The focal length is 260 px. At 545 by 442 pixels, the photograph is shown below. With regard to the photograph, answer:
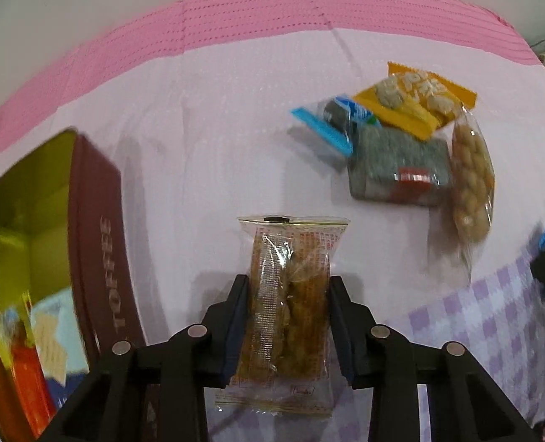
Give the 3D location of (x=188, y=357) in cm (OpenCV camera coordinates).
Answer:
(-2.5, 4.0, 6.5)

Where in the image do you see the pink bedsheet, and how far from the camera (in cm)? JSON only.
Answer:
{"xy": [211, 108], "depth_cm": 16.3}

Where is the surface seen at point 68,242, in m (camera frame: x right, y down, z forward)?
(-0.089, 0.010, 0.086)

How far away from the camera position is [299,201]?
0.14 meters

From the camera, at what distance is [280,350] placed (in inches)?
3.94

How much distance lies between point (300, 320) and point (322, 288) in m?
0.02

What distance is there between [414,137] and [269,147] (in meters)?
0.09

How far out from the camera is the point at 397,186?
0.389ft

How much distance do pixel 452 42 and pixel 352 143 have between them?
0.813 ft

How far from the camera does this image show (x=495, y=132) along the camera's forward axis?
155mm

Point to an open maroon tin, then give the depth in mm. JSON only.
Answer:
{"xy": [96, 234], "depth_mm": 108}

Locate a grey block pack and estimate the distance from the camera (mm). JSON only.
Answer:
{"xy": [402, 167], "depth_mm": 119}

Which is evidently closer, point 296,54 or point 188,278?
point 188,278

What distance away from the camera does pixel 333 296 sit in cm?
9.8

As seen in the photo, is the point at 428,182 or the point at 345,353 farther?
the point at 428,182

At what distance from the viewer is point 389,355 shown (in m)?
0.06

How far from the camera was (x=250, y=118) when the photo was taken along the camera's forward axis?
15.9 cm

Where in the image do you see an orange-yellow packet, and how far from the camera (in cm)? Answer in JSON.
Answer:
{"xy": [419, 96], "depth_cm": 12.7}

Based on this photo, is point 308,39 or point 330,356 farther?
point 308,39

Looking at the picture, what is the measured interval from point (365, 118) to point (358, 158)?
0.094 ft

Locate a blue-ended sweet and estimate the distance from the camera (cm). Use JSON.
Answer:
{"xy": [326, 128], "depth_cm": 13.4}

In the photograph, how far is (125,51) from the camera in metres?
0.20
